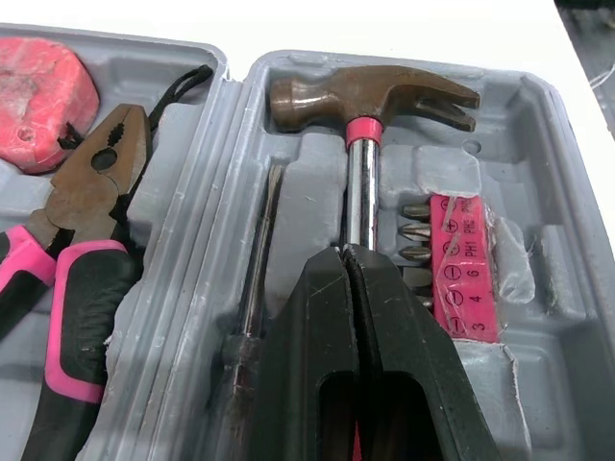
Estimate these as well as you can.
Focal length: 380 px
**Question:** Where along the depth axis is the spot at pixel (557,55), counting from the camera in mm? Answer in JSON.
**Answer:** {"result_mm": 179}

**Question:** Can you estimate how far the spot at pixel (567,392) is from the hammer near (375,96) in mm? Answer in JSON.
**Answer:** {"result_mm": 106}

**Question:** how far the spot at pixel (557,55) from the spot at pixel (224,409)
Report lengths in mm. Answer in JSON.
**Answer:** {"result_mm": 206}

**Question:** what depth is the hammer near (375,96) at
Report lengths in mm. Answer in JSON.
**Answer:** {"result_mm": 134}

